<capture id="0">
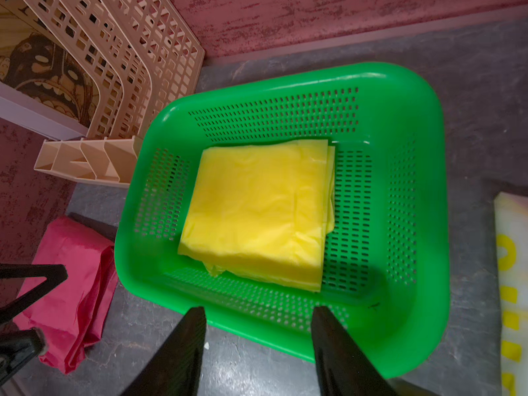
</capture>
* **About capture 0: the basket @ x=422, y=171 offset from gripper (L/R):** right 0.14 meters
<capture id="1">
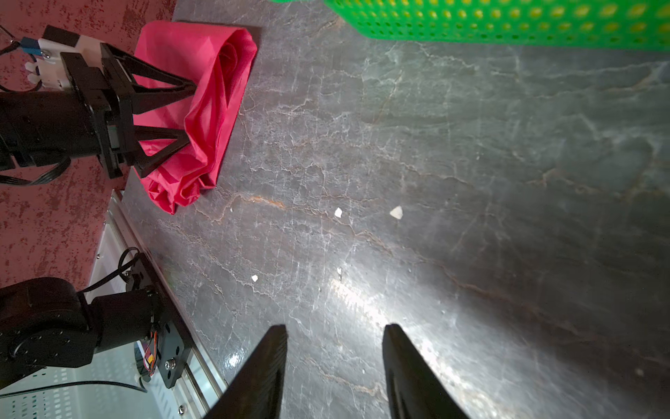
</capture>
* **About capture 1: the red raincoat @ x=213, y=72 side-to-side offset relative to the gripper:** left 0.13 meters
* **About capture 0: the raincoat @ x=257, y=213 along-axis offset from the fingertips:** 0.21 meters
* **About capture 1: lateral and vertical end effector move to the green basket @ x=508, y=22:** right 0.09 meters, up 0.11 meters
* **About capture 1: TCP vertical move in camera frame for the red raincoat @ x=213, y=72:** up
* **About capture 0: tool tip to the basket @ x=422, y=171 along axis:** 0.11 meters
